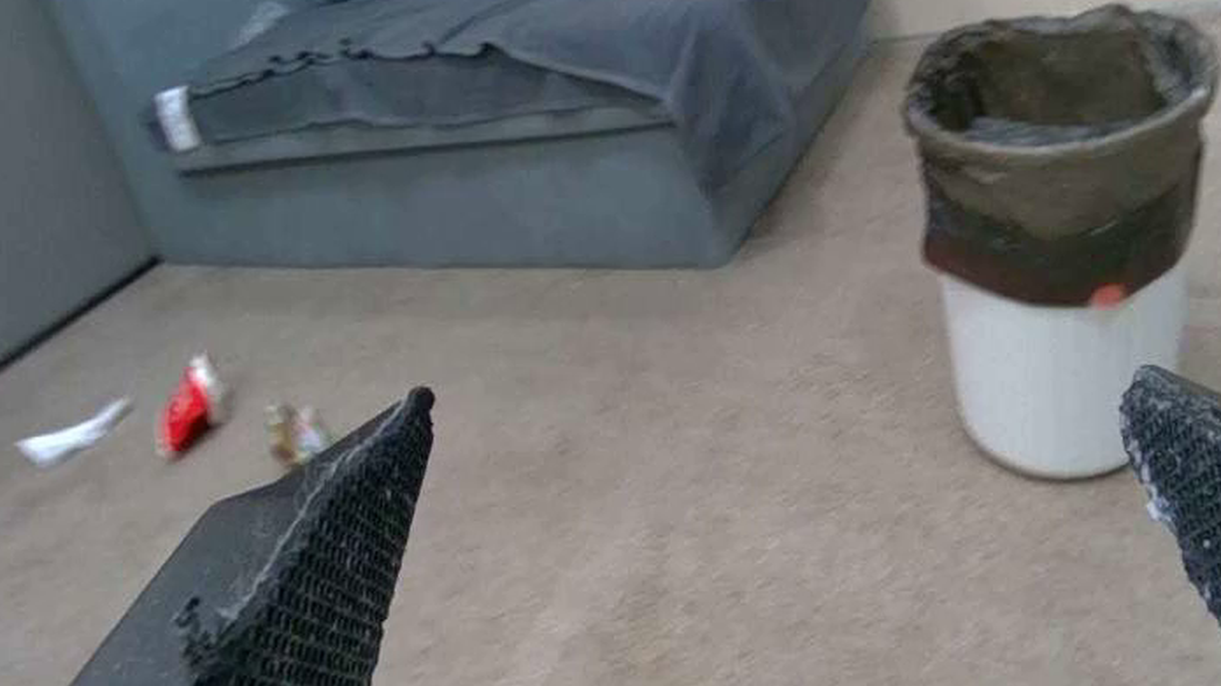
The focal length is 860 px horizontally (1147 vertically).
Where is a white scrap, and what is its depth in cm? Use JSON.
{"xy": [72, 432], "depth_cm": 118.5}
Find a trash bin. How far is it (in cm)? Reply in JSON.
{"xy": [1063, 235], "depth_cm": 64.1}
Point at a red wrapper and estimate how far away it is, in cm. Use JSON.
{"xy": [195, 404], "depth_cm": 109.5}
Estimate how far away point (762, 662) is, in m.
0.66
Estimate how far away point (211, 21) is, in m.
1.66
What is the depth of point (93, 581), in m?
0.89
